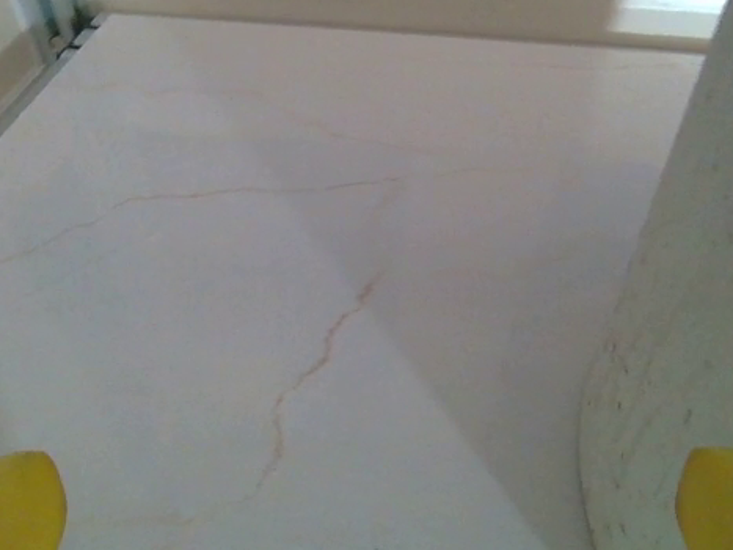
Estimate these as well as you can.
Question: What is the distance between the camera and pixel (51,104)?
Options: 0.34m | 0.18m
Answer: 0.34m

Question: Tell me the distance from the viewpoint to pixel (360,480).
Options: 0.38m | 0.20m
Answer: 0.20m

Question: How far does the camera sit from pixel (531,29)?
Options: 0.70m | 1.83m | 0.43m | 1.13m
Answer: 0.43m

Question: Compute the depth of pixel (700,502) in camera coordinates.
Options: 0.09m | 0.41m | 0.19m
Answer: 0.09m

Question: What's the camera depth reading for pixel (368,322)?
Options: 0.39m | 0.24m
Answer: 0.24m

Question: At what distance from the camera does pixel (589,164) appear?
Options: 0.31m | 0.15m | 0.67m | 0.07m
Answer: 0.31m

